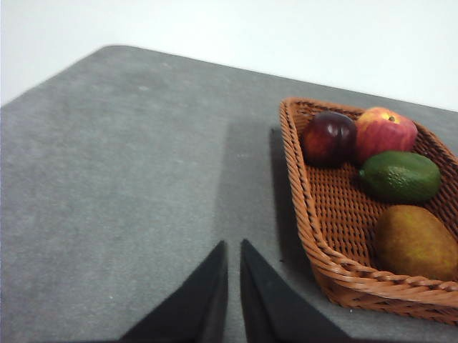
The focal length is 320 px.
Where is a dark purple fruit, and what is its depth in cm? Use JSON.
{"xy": [329, 138], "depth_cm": 36.0}
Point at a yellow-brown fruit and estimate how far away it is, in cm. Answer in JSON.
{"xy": [415, 243], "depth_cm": 24.4}
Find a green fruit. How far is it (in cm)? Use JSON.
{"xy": [398, 175], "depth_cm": 32.6}
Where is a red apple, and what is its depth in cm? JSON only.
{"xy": [386, 130], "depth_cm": 36.3}
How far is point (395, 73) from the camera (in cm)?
69.3
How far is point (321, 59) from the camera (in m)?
0.681
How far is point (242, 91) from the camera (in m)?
0.590
